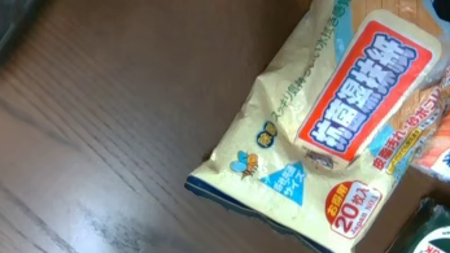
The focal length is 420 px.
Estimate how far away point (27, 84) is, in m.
0.32
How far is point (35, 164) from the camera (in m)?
0.33
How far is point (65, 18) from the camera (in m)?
0.31
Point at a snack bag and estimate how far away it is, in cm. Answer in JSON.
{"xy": [409, 14], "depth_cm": 23.9}
